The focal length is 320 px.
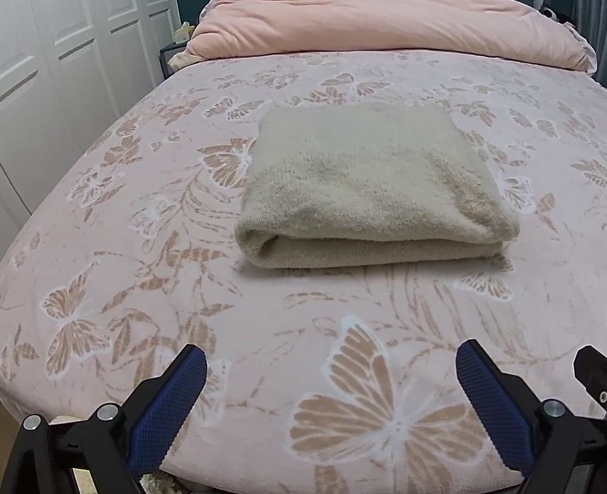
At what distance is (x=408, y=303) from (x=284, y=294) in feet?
0.34

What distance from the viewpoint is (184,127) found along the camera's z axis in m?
0.53

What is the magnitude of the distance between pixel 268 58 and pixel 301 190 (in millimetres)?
801

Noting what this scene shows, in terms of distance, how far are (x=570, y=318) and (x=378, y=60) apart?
78.5cm

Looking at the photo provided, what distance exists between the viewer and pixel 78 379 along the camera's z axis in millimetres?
214

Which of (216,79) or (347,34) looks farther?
(347,34)

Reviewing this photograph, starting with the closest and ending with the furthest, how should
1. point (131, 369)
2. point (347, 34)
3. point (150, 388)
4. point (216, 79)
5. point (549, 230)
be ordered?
point (150, 388) → point (131, 369) → point (549, 230) → point (216, 79) → point (347, 34)

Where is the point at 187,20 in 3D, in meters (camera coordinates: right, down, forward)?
(-0.850, -1.573, 1.679)

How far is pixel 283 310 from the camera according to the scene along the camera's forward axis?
254 mm

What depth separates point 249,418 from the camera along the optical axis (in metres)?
0.20

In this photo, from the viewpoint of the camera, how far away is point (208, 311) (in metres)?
0.26

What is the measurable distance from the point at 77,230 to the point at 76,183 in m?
0.15

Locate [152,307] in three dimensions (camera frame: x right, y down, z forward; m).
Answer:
(-0.140, 0.055, 0.263)

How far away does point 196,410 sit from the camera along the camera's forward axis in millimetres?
203

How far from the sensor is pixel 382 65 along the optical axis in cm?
70.4

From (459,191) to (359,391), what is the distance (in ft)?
0.63

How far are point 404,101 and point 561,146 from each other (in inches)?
12.61

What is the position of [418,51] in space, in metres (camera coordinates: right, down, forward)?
(0.364, -0.647, 0.839)

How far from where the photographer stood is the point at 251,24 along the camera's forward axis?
836 millimetres

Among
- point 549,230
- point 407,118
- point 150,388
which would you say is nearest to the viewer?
point 150,388

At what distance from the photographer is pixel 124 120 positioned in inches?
24.10

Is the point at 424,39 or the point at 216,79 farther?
the point at 424,39
